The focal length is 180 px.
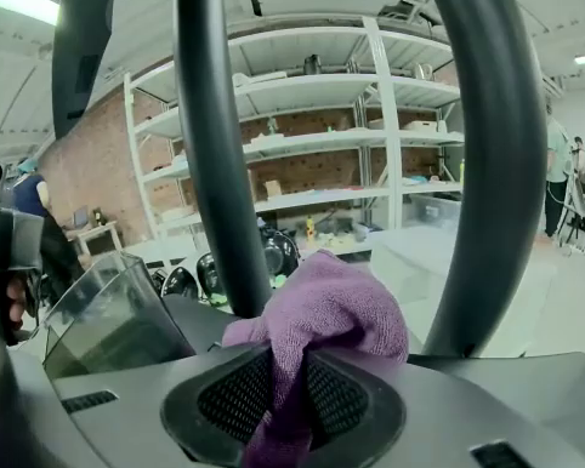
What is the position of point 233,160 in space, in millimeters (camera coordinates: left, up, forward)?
(47, 60, 142)

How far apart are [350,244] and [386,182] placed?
2.032ft

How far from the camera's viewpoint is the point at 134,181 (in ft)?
6.23

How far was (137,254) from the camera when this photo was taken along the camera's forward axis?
214.8cm

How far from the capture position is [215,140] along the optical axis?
0.430ft

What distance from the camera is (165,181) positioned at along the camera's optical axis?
192.7 centimetres

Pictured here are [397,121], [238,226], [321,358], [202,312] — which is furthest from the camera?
[397,121]

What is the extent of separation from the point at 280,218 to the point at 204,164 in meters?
1.93

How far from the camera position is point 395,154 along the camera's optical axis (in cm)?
123.4

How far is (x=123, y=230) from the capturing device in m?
2.07

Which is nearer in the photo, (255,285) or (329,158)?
(255,285)

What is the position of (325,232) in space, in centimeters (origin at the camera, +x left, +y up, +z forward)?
(-31.9, 1.9, 174.8)

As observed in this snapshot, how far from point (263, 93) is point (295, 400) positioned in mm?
1636

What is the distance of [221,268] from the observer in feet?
0.54

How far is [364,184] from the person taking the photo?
1899 mm

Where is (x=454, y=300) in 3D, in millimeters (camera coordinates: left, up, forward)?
(-112, -43, 97)

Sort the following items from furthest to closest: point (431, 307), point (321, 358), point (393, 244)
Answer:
1. point (393, 244)
2. point (431, 307)
3. point (321, 358)

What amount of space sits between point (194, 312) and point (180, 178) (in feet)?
7.13

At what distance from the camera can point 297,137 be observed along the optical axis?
1213mm

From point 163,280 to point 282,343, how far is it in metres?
1.28

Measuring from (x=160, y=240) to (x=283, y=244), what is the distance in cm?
114.6

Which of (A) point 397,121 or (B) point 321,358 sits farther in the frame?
(A) point 397,121
